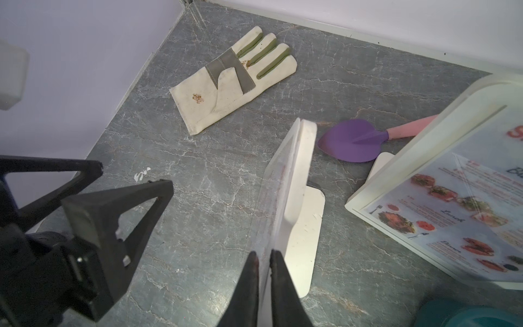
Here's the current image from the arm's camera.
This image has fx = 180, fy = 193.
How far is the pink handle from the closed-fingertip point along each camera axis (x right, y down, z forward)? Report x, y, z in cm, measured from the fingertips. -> 22.7, -9.2, 18.8
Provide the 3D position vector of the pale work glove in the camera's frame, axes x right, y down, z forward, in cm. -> -1.2, -18.5, 37.9
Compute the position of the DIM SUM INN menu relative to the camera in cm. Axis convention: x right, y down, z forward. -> 17.5, 4.4, 16.8
